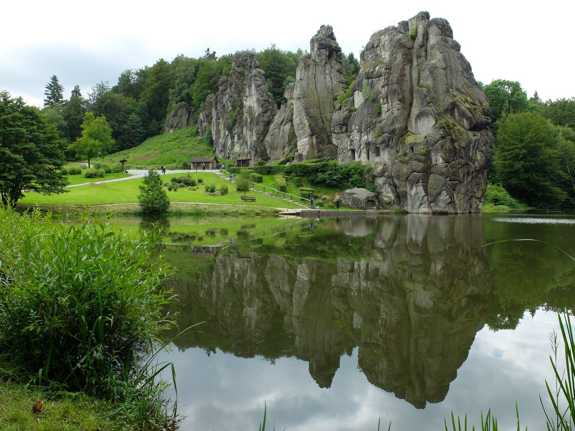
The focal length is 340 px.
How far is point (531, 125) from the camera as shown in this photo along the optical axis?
1901 inches

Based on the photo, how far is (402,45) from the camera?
140 feet

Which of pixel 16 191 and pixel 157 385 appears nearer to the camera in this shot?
pixel 157 385

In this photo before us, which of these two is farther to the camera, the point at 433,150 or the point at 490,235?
the point at 433,150

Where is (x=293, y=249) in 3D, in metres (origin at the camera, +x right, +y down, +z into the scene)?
(0.27, 1.49, 14.72)

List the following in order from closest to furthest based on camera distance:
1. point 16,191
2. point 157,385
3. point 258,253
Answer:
point 157,385 < point 258,253 < point 16,191

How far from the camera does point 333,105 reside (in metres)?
53.3

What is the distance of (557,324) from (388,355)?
3871 mm

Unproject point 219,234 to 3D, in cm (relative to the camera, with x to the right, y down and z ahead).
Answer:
(-407, 113, 2008)

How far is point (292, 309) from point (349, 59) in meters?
74.7

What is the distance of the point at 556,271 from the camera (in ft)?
35.0

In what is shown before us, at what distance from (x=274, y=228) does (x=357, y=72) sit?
48132mm

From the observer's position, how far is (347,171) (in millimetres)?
44562

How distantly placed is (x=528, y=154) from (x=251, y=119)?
147ft

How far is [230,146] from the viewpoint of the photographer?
67.8m

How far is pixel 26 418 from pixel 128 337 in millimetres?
1429

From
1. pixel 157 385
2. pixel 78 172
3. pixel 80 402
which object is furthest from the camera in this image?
pixel 78 172

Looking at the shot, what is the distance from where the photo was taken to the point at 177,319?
22.1 feet

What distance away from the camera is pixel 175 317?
6863mm

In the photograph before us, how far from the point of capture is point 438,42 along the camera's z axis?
41.4 metres

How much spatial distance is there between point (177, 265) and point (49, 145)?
2533 centimetres

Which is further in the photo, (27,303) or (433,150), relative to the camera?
(433,150)

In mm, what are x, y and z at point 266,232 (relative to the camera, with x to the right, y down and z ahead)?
(-1332, 1058, 21062)
